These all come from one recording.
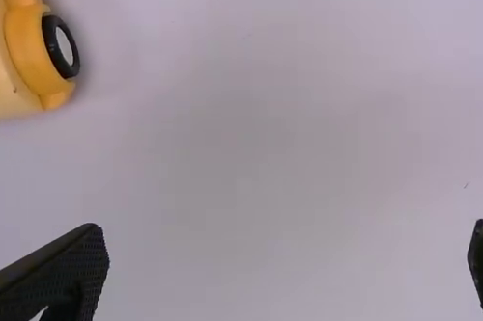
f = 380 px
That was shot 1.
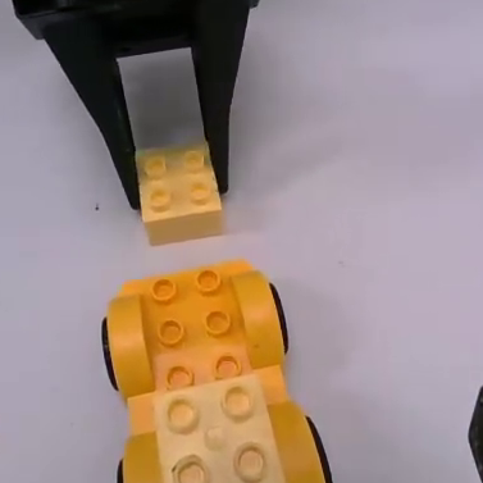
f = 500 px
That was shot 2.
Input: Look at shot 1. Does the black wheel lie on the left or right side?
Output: left
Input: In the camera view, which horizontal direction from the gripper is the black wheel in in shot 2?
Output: right
